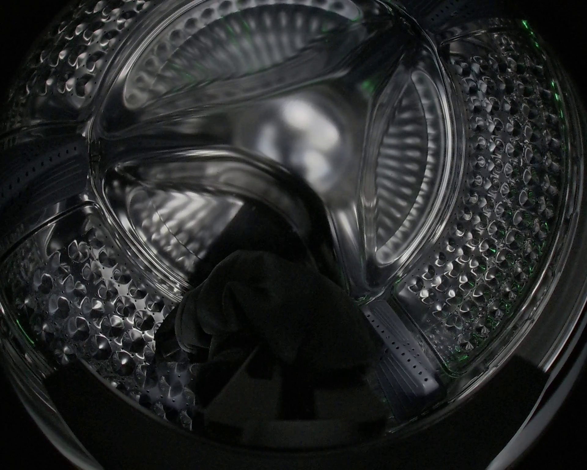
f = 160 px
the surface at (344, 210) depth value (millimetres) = 162
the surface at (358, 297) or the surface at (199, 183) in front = surface at (199, 183)
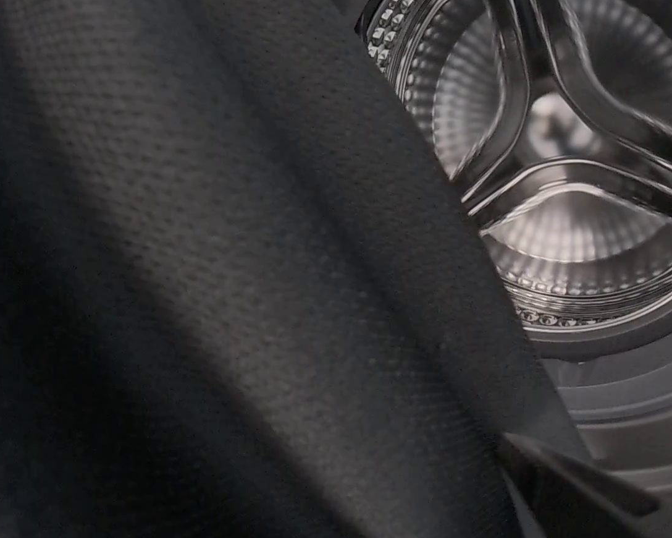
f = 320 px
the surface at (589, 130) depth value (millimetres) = 298
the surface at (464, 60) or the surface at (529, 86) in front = surface at (529, 86)
